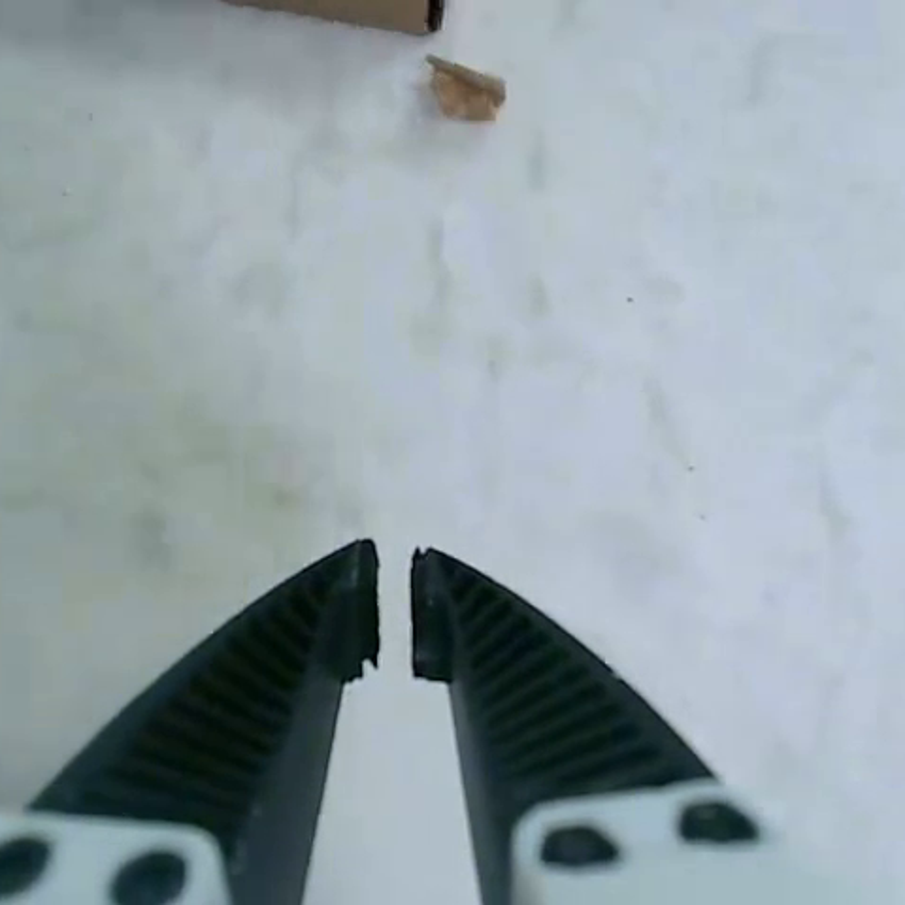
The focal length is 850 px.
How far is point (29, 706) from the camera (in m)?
0.182
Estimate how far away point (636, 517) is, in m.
0.192
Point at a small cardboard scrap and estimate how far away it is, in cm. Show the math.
Pixel: (462, 89)
Edge pixels: (430, 83), (500, 106)
Apparent span = √((500 − 430)² + (106 − 83)²) = 74 px
True span ≈ 1.8 cm
Distance = focal length × true span ÷ apparent span = 850 × 1.8 ÷ 74 = 20.7 cm
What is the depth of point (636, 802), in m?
0.080
